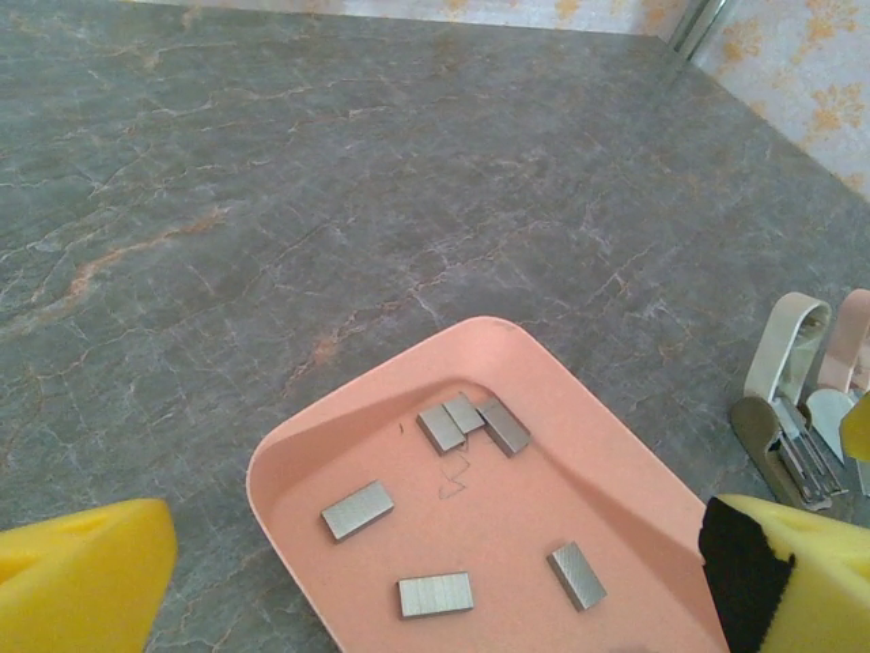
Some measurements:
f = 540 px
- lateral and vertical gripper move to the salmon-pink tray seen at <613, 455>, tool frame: Right by 7 cm / down by 7 cm.
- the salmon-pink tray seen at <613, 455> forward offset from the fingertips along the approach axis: 10 cm.
